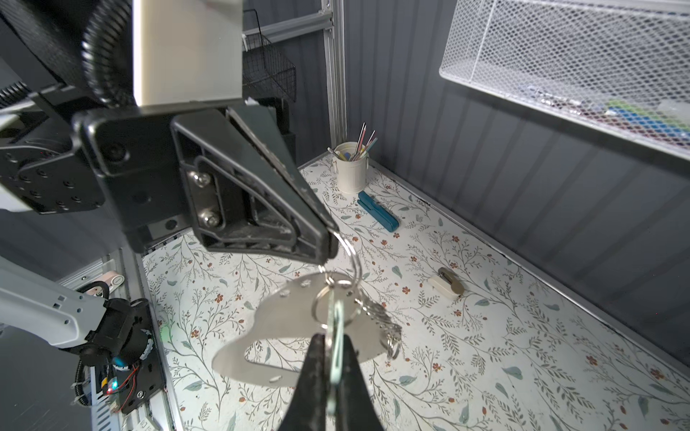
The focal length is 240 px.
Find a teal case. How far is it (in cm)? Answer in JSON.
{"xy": [376, 211], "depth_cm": 66.1}
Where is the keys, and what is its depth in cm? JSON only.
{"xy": [339, 328], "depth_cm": 8.1}
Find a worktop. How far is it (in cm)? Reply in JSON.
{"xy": [485, 355], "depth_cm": 44.9}
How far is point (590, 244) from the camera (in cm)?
46.5
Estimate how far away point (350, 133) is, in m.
0.933
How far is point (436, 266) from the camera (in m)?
0.572
